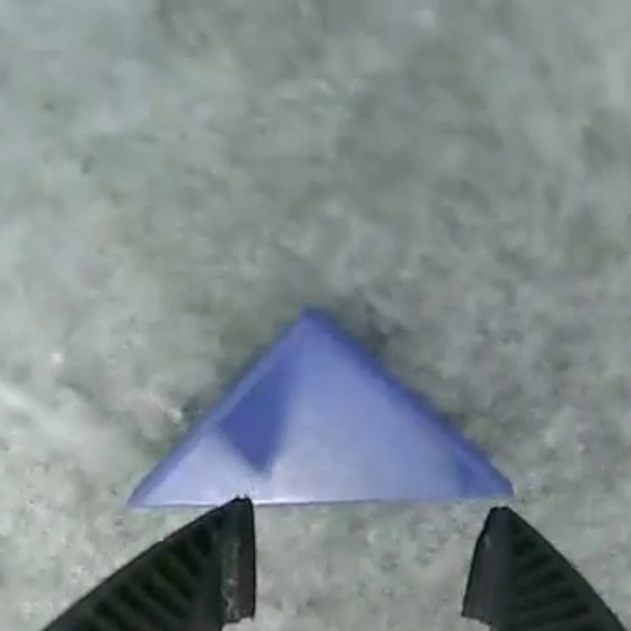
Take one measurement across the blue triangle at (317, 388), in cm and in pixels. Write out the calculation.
Real size: about 3.4 cm
Endpoints: (316, 310), (319, 502)
Size in pixels = sqrt((319 - 316)^2 + (502 - 310)^2) = 192 px
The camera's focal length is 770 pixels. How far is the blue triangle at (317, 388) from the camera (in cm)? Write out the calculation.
Distance = focal length * real size / size in pixels = 770 * 3.4 / 192 = 13.6 cm
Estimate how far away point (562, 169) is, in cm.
11.5
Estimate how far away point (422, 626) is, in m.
0.155
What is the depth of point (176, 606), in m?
0.103
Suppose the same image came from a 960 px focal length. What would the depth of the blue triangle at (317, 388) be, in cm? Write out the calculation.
Distance = focal length * real size / size in pixels = 960 * 3.4 / 192 = 17.0 cm
